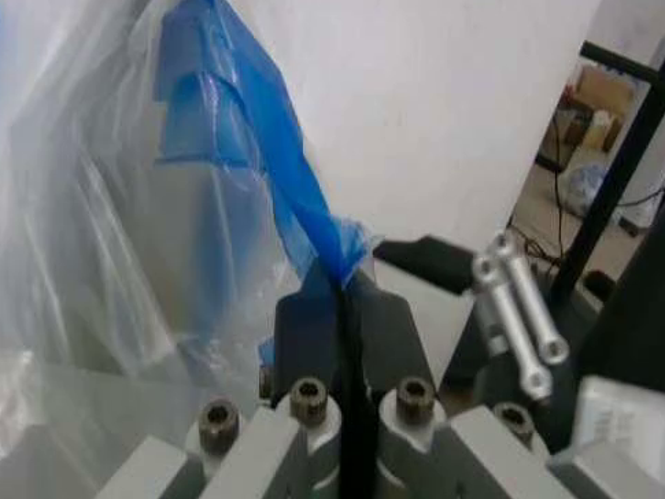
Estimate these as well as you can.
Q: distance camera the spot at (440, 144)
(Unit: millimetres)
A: 486 mm
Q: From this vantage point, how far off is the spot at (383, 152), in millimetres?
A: 441 mm
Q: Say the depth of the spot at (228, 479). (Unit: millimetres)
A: 66 mm
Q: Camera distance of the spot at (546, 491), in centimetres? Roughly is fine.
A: 7 cm
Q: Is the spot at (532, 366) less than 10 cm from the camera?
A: No
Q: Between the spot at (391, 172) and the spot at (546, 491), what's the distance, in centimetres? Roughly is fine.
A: 40 cm
